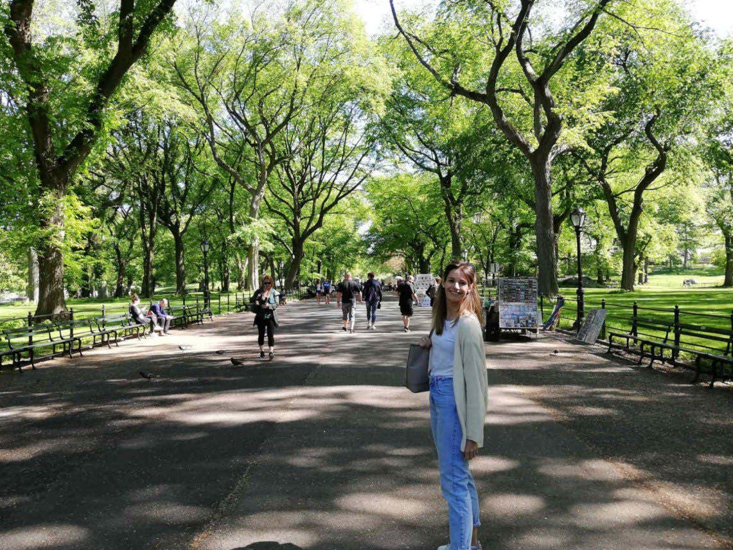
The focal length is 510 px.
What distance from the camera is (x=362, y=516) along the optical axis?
3.90 m

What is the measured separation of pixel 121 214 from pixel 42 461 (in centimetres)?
4840

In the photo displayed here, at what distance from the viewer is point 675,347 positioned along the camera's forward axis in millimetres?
9869

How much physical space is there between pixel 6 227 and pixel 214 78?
1736 cm

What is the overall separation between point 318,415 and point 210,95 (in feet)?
97.0

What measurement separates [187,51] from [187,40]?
525mm

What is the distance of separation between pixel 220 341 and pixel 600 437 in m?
11.7

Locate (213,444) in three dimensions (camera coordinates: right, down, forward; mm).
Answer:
(-1674, 1854, 5647)

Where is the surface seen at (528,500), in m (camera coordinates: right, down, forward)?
(1.33, 1.84, 4.21)

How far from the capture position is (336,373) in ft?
31.3

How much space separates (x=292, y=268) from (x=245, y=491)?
123 feet

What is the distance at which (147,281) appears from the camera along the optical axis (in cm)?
3979

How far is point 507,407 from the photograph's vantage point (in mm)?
7091

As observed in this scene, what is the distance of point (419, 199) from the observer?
2129 inches

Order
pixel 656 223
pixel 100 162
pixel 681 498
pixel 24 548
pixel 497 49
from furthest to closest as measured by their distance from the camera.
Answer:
1. pixel 656 223
2. pixel 100 162
3. pixel 497 49
4. pixel 681 498
5. pixel 24 548

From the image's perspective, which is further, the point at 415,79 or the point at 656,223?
the point at 656,223

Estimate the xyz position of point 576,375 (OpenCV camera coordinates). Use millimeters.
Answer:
(3865, 1848, 9432)

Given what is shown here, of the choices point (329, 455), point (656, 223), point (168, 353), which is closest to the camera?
point (329, 455)

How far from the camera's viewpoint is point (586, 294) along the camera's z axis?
117 feet

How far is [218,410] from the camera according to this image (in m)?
7.09

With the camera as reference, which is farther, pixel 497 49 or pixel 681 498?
pixel 497 49

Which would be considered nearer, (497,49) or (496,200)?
(497,49)

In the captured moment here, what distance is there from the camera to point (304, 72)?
1214 inches
